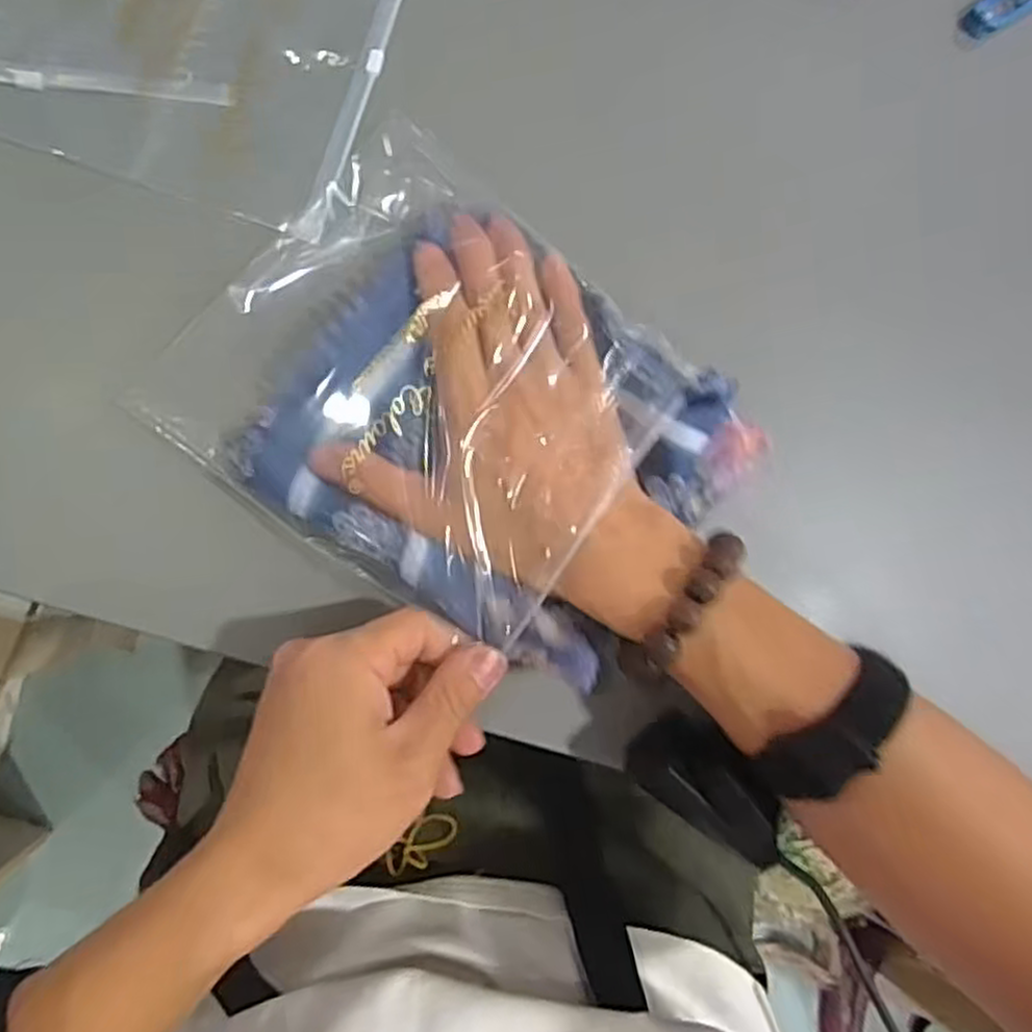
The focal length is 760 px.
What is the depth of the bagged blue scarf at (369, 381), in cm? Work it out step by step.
Edge pixels: (165, 352), (598, 686)
Actual span ~ 24.8 cm
Span in the image = sqrt((598 - 165)**2 + (686 - 352)**2) = 547 px
Depth = focal length * actual span / span in the image = 760 * 24.8 / 547 = 34.5 cm
